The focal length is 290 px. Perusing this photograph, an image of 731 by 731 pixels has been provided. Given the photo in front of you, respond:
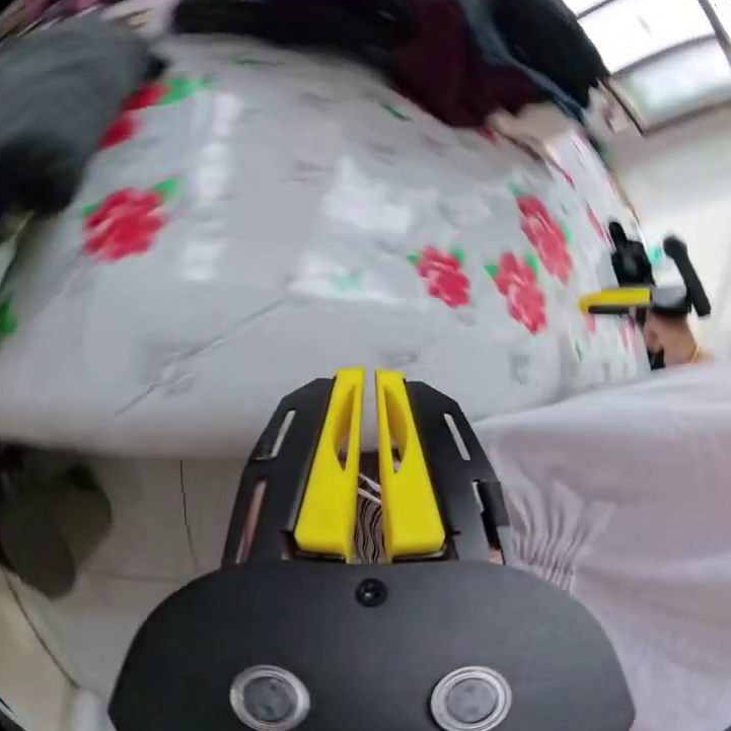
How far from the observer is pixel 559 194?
1.178ft

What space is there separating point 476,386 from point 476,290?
7.6 centimetres

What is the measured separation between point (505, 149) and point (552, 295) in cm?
22.7

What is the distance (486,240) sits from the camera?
0.225m

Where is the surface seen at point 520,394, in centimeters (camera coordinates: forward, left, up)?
(20.7, -12.4, -2.3)

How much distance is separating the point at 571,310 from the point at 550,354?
0.304 feet

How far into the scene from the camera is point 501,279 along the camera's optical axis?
223mm

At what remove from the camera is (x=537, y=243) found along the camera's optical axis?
27.1cm

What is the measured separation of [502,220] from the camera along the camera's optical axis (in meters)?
0.245

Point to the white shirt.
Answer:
(698, 505)

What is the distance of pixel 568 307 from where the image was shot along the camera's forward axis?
0.902ft

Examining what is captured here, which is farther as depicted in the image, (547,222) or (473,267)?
(547,222)

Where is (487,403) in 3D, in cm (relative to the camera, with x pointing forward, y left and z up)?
(18.8, -8.5, -2.6)

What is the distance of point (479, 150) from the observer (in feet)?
0.870

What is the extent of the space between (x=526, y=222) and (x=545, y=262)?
0.050m

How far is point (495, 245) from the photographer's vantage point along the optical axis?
230mm
